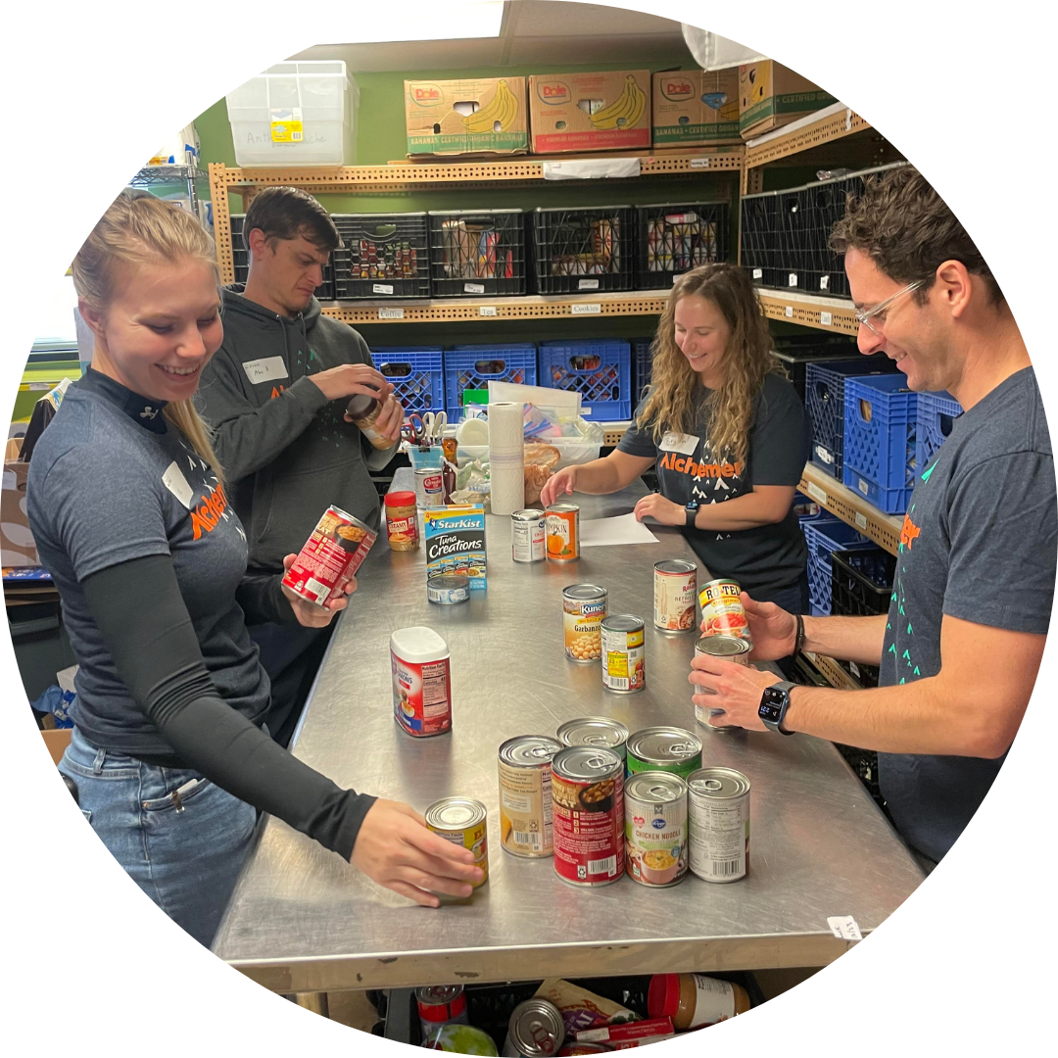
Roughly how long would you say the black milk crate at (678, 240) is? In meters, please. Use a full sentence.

In the real world, the longest dimension of the black milk crate at (678, 240) is about 0.34 m.

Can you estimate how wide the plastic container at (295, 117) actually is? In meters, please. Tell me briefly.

The plastic container at (295, 117) measures 0.40 m across.

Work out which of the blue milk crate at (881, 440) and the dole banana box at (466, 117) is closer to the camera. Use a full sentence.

Comparing how far the blue milk crate at (881, 440) and the dole banana box at (466, 117) are from the camera, the nearer is the blue milk crate.

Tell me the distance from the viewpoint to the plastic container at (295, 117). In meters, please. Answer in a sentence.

The distance between the camera and the plastic container at (295, 117) comes out to 4.44 m.

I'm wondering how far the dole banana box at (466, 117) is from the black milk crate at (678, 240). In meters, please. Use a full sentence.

The real-world distance between the black milk crate at (678, 240) and the dole banana box at (466, 117) is approximately 0.77 m.

